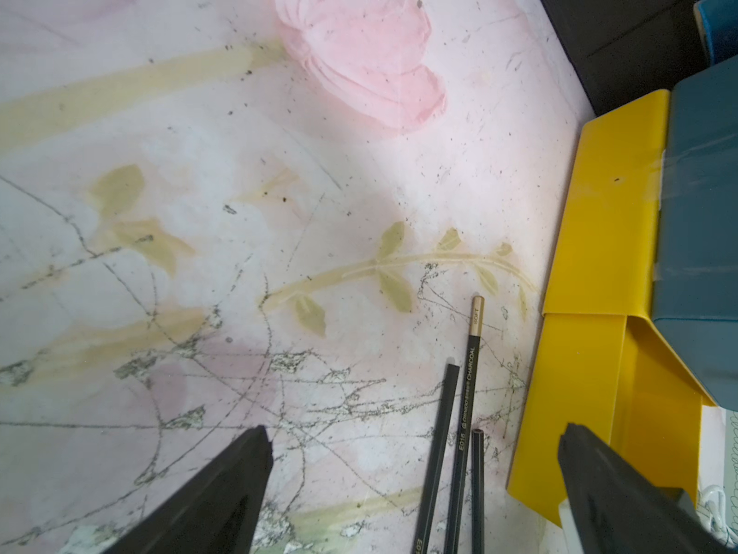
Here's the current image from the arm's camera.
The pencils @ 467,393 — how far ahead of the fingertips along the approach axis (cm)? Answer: Roughly 8.0 centimeters ahead of the tips.
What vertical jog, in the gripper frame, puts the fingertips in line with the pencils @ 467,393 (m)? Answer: Move the gripper 0.066 meters down.
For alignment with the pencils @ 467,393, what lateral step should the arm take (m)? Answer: For the pencils @ 467,393: 0.033 meters right.
